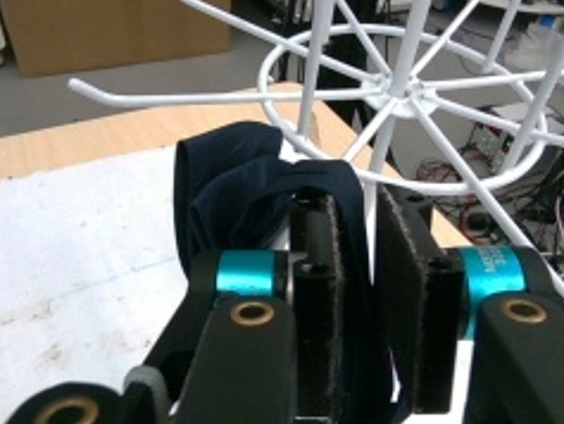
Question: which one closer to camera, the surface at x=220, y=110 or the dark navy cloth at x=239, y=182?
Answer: the dark navy cloth at x=239, y=182

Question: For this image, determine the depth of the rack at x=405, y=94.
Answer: 0.18 meters

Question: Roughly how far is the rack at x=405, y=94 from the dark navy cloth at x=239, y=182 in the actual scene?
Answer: 0.08 meters

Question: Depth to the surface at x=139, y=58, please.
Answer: 1.92 meters

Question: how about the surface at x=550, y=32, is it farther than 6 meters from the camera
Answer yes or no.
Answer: no

